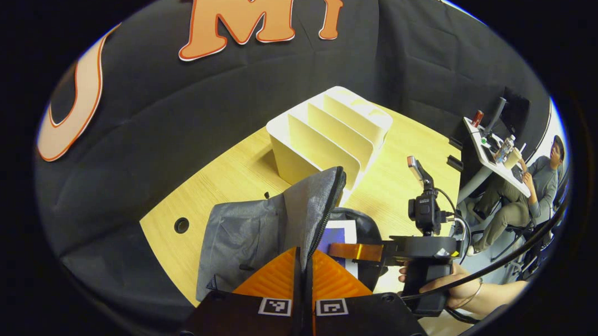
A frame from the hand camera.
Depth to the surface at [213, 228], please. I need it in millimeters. 393
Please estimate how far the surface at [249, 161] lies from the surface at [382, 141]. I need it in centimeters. 49.4
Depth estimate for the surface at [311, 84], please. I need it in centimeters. 76.8
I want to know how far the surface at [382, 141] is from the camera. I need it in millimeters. 611
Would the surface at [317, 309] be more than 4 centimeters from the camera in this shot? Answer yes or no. yes
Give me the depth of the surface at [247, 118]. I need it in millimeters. 613
